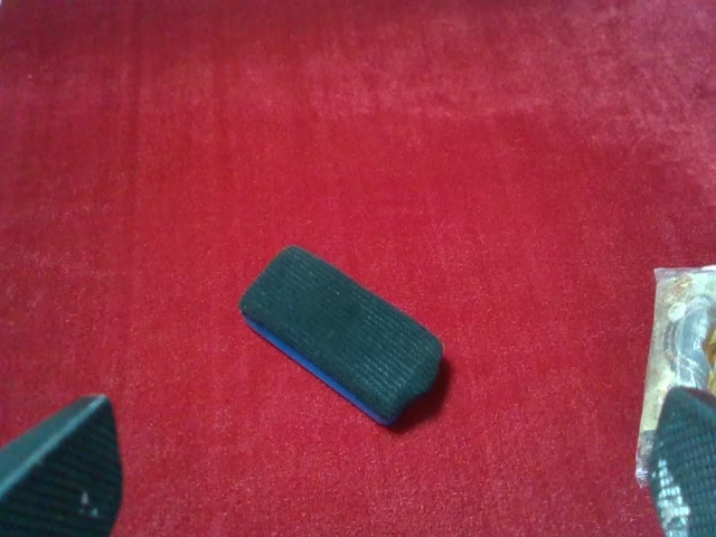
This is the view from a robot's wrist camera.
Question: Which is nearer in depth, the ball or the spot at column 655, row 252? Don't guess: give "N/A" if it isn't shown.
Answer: N/A

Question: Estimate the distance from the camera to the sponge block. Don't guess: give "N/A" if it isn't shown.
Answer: 14.6 inches.

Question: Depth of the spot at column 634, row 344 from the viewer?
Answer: 15.9 inches.

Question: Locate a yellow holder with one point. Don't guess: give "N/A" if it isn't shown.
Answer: N/A

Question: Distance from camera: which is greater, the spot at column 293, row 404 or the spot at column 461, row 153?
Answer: The spot at column 461, row 153.

